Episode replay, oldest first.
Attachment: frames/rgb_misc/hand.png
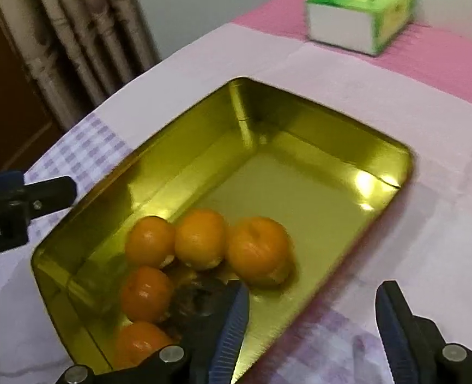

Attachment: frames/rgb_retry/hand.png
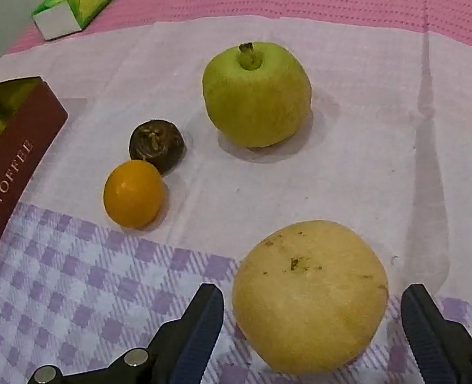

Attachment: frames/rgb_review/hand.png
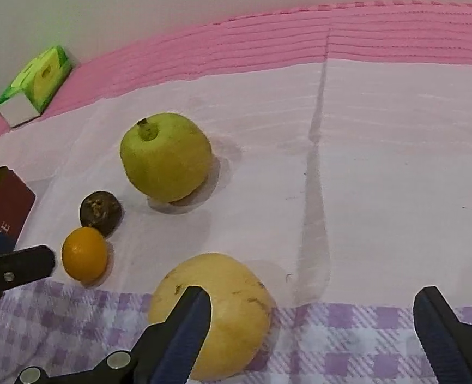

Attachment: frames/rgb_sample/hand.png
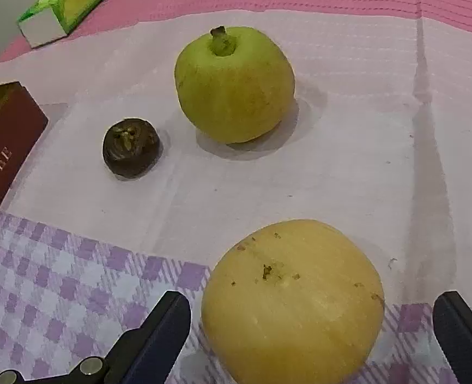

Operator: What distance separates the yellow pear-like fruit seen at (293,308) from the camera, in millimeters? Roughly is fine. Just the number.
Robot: 92
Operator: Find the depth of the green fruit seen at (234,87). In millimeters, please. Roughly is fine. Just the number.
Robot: 155
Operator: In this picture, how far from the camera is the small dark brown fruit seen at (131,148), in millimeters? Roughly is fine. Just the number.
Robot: 195
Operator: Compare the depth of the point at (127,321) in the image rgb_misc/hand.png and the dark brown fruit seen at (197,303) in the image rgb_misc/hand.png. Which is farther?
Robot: point at (127,321) in the image rgb_misc/hand.png
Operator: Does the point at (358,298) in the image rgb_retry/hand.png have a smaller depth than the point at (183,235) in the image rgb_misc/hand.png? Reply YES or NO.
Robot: YES
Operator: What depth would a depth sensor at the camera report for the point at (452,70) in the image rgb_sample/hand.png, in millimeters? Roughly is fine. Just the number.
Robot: 191
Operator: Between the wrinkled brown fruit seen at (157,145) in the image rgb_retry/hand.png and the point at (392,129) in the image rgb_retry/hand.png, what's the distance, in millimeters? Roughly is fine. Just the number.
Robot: 153
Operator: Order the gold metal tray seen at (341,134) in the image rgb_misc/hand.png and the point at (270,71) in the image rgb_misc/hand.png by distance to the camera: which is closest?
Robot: gold metal tray seen at (341,134) in the image rgb_misc/hand.png
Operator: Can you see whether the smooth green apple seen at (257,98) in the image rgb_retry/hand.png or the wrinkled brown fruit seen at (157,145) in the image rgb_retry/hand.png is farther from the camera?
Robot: wrinkled brown fruit
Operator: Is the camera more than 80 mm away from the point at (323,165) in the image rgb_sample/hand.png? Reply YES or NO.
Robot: YES
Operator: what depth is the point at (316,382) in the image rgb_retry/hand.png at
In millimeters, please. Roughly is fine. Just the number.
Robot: 134
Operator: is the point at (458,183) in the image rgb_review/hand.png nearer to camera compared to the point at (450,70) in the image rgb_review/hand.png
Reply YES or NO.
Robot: YES
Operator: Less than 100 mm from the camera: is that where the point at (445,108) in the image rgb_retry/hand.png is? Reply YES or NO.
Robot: NO
